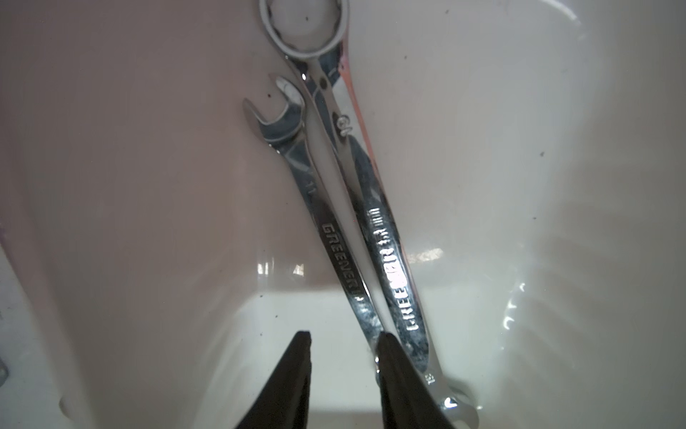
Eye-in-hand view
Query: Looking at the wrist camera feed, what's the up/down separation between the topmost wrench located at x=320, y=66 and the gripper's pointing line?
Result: In the gripper's own frame, the topmost wrench located at x=320, y=66's up/down displacement from the approach line is 3.6 in up.
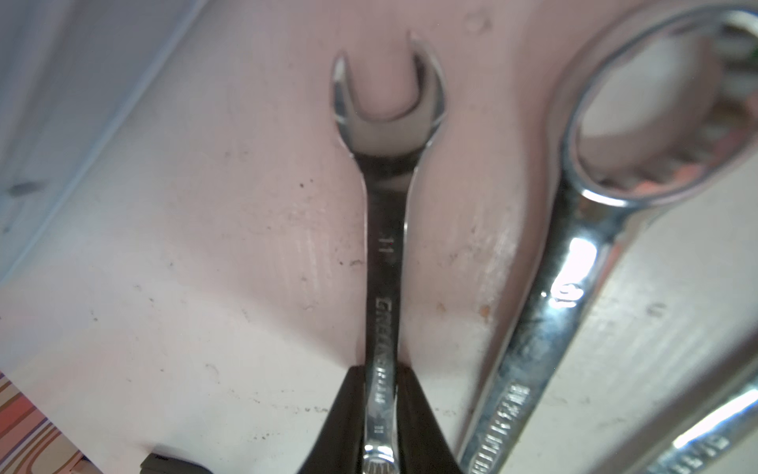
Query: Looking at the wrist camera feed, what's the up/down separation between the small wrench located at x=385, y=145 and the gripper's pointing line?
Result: In the gripper's own frame, the small wrench located at x=385, y=145's up/down displacement from the approach line is 3.1 in up.
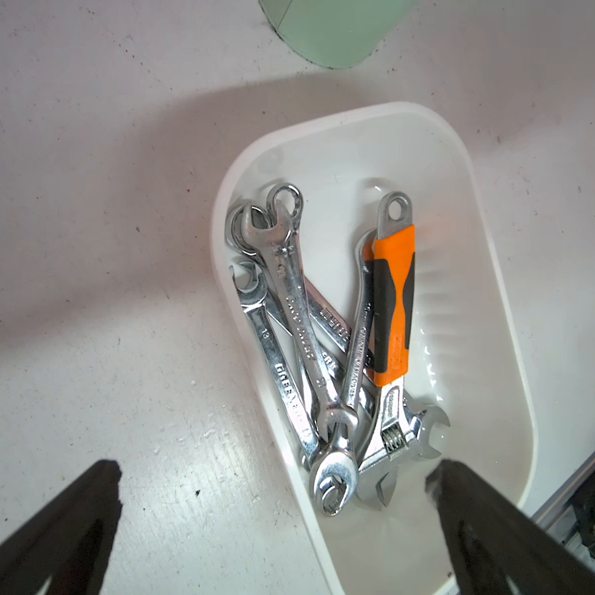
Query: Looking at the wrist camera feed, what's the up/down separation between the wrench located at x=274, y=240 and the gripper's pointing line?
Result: In the gripper's own frame, the wrench located at x=274, y=240's up/down displacement from the approach line is 0.9 in up.
